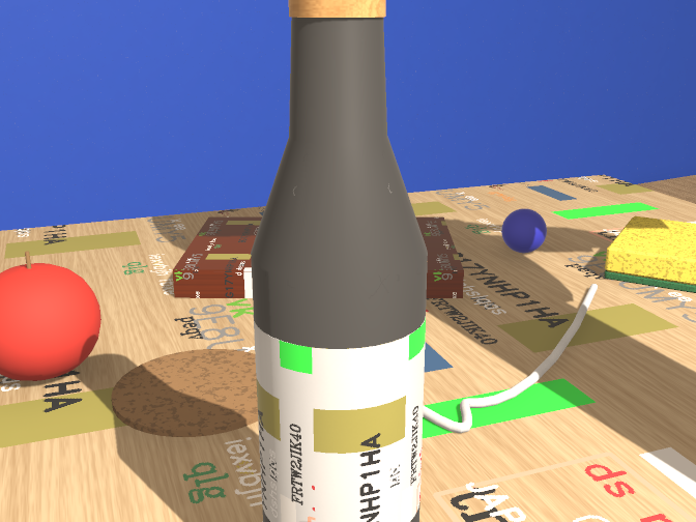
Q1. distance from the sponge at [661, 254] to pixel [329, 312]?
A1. about 45cm

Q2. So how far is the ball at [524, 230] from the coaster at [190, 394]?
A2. about 35cm

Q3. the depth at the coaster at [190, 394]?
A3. about 45cm

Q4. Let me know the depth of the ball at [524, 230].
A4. about 68cm

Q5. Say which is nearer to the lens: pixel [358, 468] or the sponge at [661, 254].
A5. pixel [358, 468]

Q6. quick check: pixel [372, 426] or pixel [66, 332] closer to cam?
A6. pixel [372, 426]

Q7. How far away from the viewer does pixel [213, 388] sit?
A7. about 45cm

